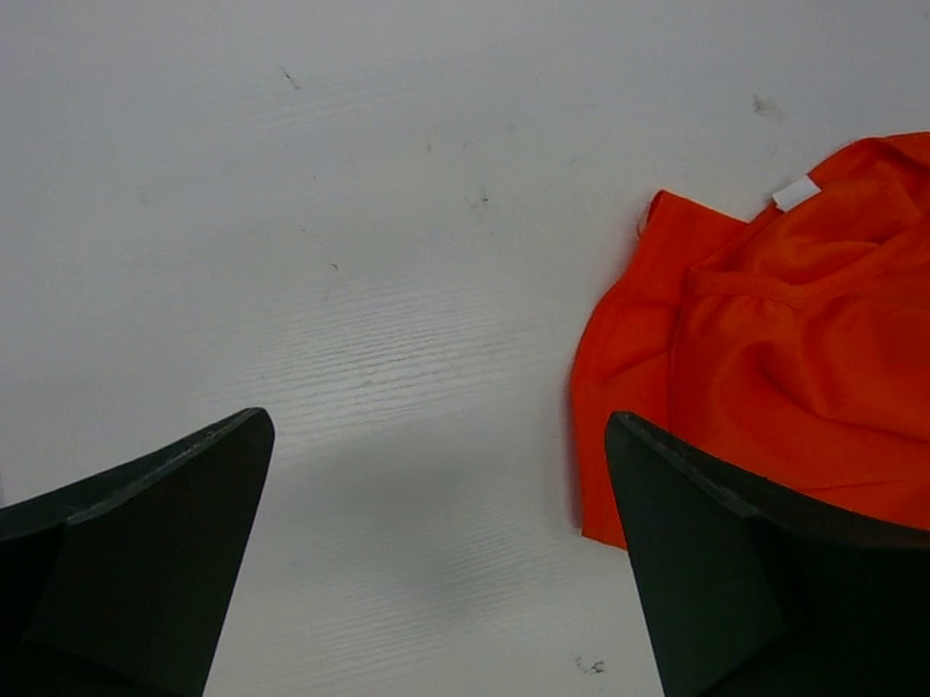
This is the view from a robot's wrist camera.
(1) For the longest reach from an image edge to the orange-red t-shirt at [766, 337], should the arm enter from the right or left edge?
A) right
B) left
Solution: B
(2) If the goal is to get the orange-red t-shirt at [766, 337] farther from the photo's vertical midline, should I tap its left or right side?
A) right
B) left
Solution: B
